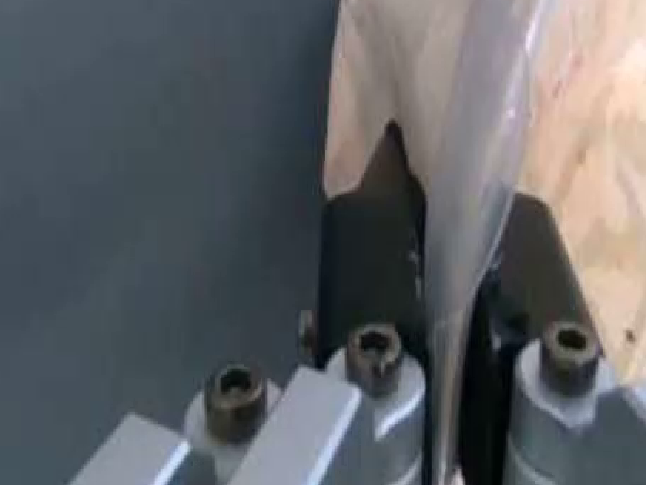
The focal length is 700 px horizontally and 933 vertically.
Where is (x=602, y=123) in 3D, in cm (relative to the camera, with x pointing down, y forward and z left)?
(-2.2, 17.1, -7.0)

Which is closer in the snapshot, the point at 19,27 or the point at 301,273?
the point at 19,27

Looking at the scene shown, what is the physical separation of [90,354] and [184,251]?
0.027 meters

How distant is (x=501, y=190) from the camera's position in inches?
4.40

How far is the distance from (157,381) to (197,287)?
0.018 metres

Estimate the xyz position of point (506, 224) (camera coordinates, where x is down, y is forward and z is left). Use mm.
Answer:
(-2, 122, -33)

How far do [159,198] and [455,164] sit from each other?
74mm

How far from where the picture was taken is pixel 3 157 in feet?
0.451

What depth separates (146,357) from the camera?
15.6cm

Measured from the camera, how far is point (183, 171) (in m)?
0.162

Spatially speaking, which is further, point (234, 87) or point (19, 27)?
point (234, 87)

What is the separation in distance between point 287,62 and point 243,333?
5.3cm

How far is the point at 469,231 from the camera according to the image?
0.112m

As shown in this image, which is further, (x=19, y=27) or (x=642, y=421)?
(x=19, y=27)

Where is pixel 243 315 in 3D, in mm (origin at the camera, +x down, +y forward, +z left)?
(13, 173, 19)

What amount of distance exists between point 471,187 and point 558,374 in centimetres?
2.8

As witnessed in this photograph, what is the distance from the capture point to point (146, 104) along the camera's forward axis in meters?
0.156

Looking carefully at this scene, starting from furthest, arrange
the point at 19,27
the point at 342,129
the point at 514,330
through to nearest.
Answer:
the point at 342,129 > the point at 19,27 > the point at 514,330

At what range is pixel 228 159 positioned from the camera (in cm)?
17.0

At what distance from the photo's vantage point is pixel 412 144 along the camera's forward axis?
13.7 centimetres

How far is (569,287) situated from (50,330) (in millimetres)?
100

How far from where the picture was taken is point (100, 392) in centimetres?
15.0

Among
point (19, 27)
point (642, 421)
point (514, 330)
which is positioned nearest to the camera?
point (642, 421)
